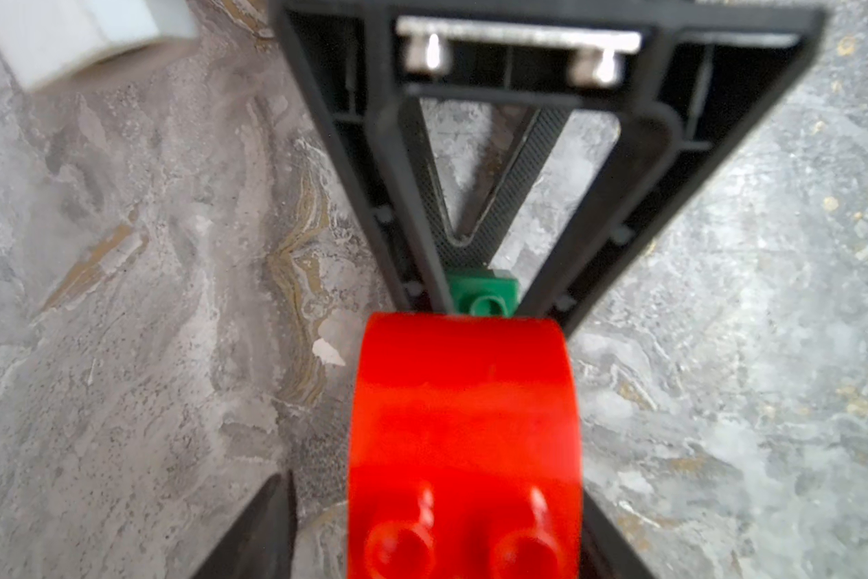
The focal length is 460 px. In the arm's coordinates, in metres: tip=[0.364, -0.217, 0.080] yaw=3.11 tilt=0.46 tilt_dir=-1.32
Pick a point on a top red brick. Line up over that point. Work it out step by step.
Top red brick: pixel (460, 448)
Where the gripper would land: (419, 489)
Error right in the picture ≈ 0.009 m
Error up in the picture ≈ 0.020 m
Picture right, in the arm's axes = (cos(yaw), sin(yaw)) = (cos(3.11), sin(3.11)) = (-1.000, 0.032)
Picture up, in the arm's axes = (-sin(yaw), cos(yaw)) = (-0.032, -1.000)
Move = error right * picture right + error up * picture up = 0.009 * (-1.000, 0.032) + 0.020 * (-0.032, -1.000) = (-0.010, -0.020) m
New position = tip + move = (0.364, -0.217) + (-0.010, -0.020) = (0.354, -0.237) m
Length of the move = sqrt((-0.010)^2 + (-0.020)^2) = 0.022 m
Lined up before moving (within 0.02 m)? 0.022 >= 0.02, so no
